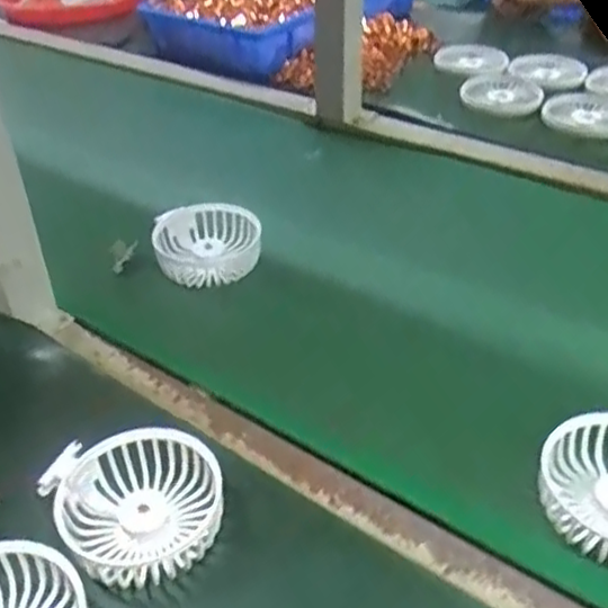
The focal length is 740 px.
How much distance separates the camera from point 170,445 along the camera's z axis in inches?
16.91

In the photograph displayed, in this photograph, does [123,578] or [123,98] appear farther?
[123,98]

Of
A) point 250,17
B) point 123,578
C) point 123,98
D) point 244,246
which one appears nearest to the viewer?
point 123,578

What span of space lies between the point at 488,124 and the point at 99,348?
513 mm

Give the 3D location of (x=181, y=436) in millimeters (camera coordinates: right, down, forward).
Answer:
(-71, 77, 431)

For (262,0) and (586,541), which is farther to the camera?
(262,0)

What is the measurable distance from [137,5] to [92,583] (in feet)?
2.957

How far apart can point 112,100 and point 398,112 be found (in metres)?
0.334

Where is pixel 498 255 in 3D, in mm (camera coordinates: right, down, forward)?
(183, -47, 717)

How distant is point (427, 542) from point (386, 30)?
2.423 ft

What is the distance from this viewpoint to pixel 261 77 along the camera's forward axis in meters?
0.911

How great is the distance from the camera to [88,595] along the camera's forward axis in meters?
0.373

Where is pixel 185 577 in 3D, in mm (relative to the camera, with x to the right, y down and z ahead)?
(-62, 143, 387)

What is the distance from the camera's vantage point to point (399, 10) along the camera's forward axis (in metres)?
1.066

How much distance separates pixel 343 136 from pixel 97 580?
546 mm

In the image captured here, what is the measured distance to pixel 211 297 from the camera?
606 mm

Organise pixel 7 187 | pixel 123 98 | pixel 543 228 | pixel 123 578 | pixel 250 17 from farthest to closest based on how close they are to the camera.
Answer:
pixel 250 17
pixel 123 98
pixel 543 228
pixel 7 187
pixel 123 578

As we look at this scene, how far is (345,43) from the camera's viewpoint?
778mm

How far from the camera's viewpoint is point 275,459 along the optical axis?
45.9 centimetres

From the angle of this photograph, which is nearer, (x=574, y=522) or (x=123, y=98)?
(x=574, y=522)

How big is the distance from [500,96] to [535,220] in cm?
19.7

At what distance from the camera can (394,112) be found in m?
0.838

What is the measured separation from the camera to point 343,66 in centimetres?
78.8
